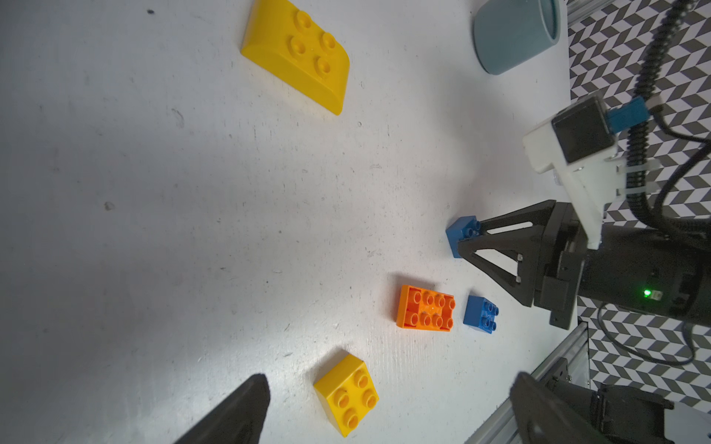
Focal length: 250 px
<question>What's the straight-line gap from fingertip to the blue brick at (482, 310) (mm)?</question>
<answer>220 mm</answer>
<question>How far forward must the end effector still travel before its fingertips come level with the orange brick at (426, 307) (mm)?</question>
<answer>108 mm</answer>
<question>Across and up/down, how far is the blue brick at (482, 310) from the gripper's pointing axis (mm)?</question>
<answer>right 120 mm; down 106 mm</answer>
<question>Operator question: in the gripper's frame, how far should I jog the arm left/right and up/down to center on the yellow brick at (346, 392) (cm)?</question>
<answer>left 1.8 cm; down 7.0 cm</answer>
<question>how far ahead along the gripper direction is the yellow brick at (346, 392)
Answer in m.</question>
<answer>0.040 m</answer>
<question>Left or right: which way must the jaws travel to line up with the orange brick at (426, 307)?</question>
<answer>right</answer>
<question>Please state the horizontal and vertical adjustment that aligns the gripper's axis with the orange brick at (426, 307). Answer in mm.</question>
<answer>right 46 mm; down 65 mm</answer>
